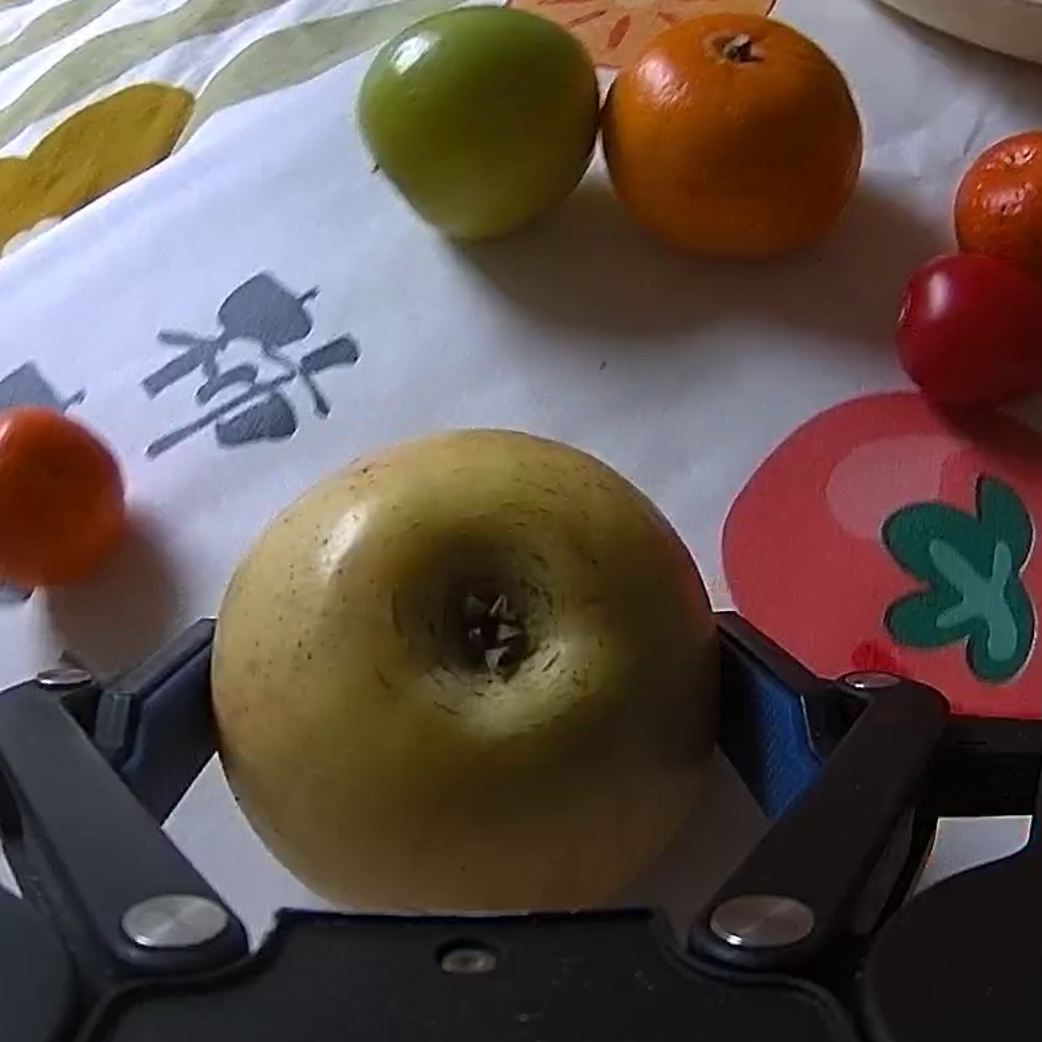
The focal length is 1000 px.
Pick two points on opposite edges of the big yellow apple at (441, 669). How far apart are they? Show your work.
Actual size ≈ 6.1 cm
Edges: (212, 673), (718, 666)
Apparent size = √((718 − 212)² + (673 − 666)²) = 506 px
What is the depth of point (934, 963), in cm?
5.3
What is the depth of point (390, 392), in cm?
21.4
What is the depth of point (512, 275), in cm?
22.8
